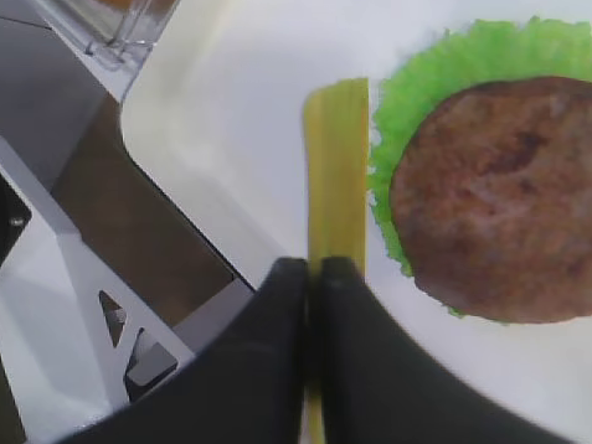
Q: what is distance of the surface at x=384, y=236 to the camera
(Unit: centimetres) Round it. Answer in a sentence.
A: The distance from the camera to the surface at x=384, y=236 is 25cm.
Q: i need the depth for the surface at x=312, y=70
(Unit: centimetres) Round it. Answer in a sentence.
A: Looking through the camera, the surface at x=312, y=70 is about 29cm away.
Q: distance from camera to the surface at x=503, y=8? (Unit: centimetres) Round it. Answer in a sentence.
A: From the lens, the surface at x=503, y=8 is about 25cm away.
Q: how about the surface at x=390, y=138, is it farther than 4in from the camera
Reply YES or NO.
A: YES
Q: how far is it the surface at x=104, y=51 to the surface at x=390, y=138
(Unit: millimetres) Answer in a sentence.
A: The surface at x=104, y=51 and the surface at x=390, y=138 sit about 149mm from each other.
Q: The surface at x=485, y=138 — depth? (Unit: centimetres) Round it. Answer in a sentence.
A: The surface at x=485, y=138 is at a depth of 21cm.
